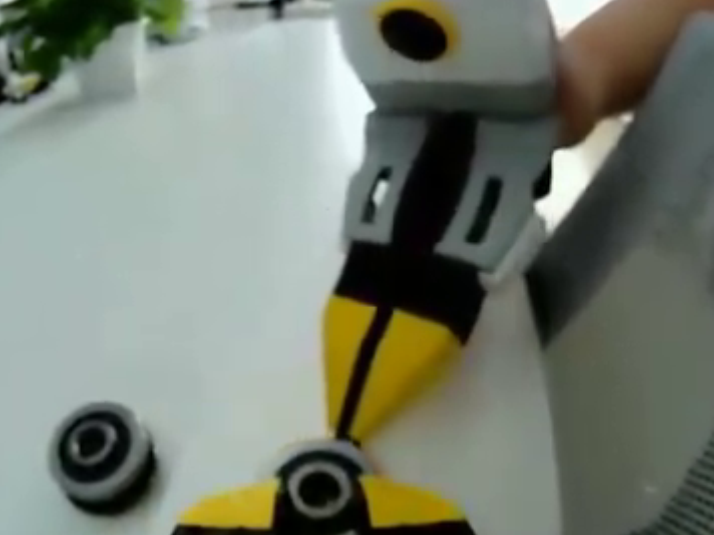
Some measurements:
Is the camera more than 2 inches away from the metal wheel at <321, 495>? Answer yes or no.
yes

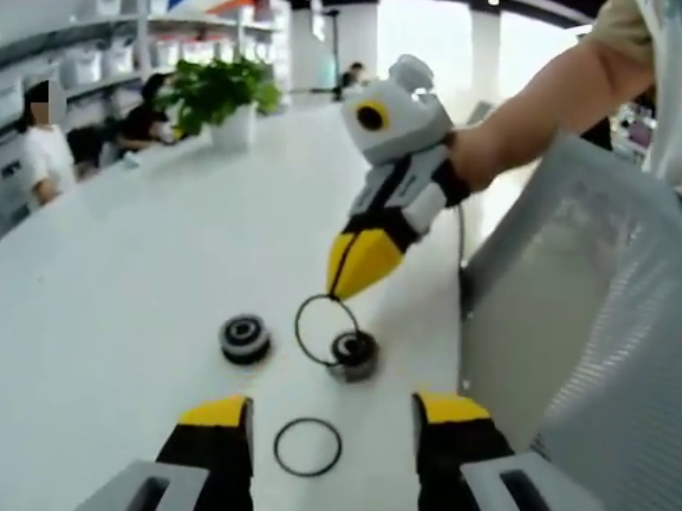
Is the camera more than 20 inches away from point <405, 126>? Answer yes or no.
no

